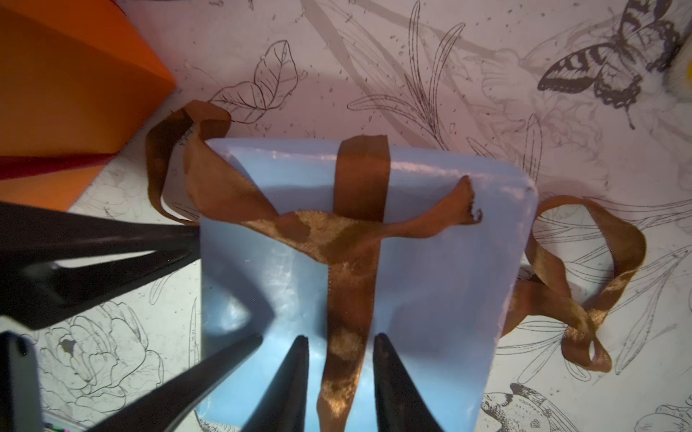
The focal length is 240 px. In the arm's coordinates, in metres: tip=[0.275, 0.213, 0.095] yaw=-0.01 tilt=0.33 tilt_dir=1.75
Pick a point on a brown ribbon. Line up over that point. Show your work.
Brown ribbon: at (337, 237)
Where the gripper would land: (342, 340)
Offset right in the picture ≈ -0.002 m
Offset up in the picture ≈ 0.042 m
Picture right, in the arm's axes = (cos(yaw), sin(yaw)) = (cos(-0.01), sin(-0.01)) = (1.000, -0.010)
Picture up, in the arm's axes = (-sin(yaw), cos(yaw)) = (0.010, 1.000)
Move = offset right × picture right + offset up × picture up = -0.002 × (1.000, -0.010) + 0.042 × (0.010, 1.000) = (-0.002, 0.042) m
Target = tip + move = (0.275, 0.213) + (-0.002, 0.042) = (0.273, 0.255) m
Length of the move = √((-0.002)² + 0.042²) = 0.042 m
Already lined up (within 0.02 m)? 0.042 ≥ 0.02, so no
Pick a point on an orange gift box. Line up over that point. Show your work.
Orange gift box: at (85, 81)
Where the gripper would land: (342, 340)
Offset right in the picture ≈ -0.127 m
Offset up in the picture ≈ 0.104 m
Picture right, in the arm's axes = (cos(yaw), sin(yaw)) = (cos(-0.01), sin(-0.01)) = (1.000, -0.010)
Picture up, in the arm's axes = (-sin(yaw), cos(yaw)) = (0.010, 1.000)
Move = offset right × picture right + offset up × picture up = -0.127 × (1.000, -0.010) + 0.104 × (0.010, 1.000) = (-0.126, 0.105) m
Target = tip + move = (0.275, 0.213) + (-0.126, 0.105) = (0.149, 0.318) m
Length of the move = √((-0.126)² + 0.105²) = 0.164 m
Already lined up (within 0.02 m)? 0.164 ≥ 0.02, so no
